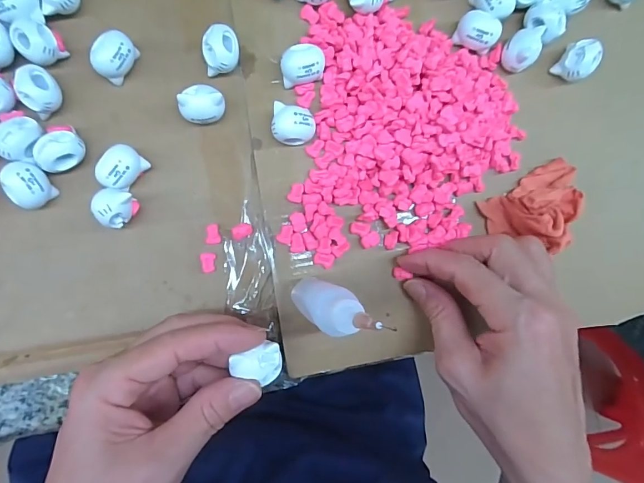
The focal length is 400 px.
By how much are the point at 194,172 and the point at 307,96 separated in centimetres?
8.4

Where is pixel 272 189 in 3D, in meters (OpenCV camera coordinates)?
(-0.030, -0.031, 0.241)

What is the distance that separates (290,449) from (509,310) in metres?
0.24

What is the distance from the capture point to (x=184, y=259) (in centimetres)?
23.2

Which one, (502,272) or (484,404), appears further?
(502,272)

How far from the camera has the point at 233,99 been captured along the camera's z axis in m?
0.24

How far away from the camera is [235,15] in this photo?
0.802 feet

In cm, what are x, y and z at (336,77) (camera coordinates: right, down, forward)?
(0.8, -10.0, 24.7)

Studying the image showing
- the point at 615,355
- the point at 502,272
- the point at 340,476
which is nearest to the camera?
the point at 502,272

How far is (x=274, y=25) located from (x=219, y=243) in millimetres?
139

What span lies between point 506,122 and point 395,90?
7.7 centimetres

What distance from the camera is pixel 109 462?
0.16 meters

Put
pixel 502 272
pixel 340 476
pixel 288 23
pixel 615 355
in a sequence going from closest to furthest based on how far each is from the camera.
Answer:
pixel 502 272
pixel 288 23
pixel 340 476
pixel 615 355

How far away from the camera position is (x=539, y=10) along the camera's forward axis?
0.27 metres

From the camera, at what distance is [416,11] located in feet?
0.88

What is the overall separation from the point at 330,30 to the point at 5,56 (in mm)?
187

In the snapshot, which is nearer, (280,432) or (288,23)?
(288,23)

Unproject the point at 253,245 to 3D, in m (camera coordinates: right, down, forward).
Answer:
(-0.042, 0.002, 0.239)

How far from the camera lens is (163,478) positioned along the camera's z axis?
16.3cm

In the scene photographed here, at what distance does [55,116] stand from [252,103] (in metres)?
0.12

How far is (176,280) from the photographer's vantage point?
231 millimetres

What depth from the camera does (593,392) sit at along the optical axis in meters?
1.08

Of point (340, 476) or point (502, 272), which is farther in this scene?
point (340, 476)
